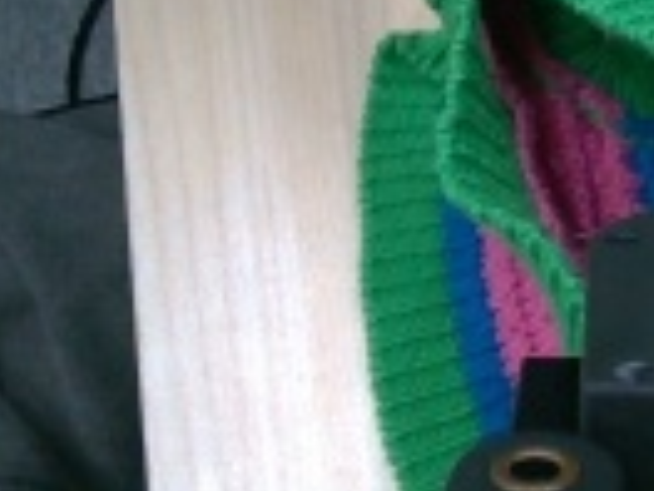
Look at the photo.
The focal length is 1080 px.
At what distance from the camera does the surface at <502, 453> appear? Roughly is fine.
~69 mm

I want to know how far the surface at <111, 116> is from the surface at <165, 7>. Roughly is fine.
~132 mm

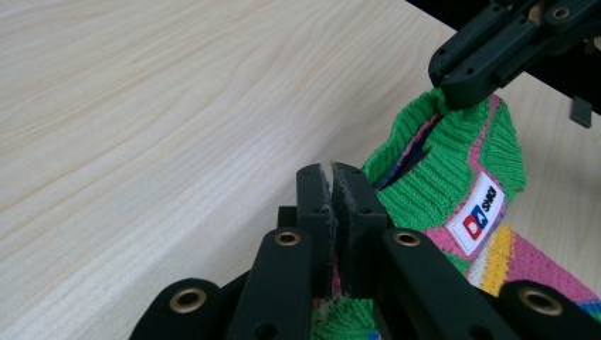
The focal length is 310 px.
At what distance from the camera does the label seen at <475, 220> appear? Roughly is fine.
~122 mm

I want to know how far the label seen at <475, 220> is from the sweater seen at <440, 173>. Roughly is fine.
~23 mm

